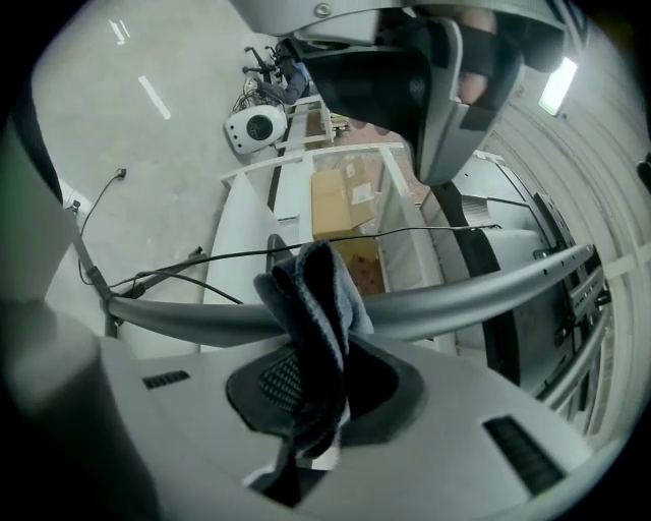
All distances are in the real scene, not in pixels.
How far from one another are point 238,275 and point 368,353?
31.05 inches

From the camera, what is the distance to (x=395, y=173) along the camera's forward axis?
0.635 metres

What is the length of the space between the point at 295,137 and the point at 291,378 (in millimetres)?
2851

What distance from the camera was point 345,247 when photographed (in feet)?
2.186

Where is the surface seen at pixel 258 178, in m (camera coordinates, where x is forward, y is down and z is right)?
(1.366, -0.782, -0.700)

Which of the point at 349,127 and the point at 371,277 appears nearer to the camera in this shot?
the point at 371,277

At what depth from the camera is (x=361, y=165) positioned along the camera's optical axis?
1.923 ft

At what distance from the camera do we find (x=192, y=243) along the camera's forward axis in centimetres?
61.0

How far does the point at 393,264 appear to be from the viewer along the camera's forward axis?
85.8 centimetres

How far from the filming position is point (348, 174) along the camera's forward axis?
24.27 inches

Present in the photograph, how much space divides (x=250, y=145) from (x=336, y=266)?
4.219ft

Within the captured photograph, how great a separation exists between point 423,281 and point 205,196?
112.1 cm

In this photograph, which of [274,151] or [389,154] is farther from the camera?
[274,151]

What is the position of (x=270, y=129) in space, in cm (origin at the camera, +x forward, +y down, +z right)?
(84.3, -87.6, -40.5)

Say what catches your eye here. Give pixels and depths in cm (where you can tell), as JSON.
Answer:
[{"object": "folded cloth", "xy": [315, 300], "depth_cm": 7.7}, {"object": "grey pole", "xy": [459, 289]}]

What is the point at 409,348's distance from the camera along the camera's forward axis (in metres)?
0.069

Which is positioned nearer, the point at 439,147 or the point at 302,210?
the point at 439,147

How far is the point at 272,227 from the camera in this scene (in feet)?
3.716
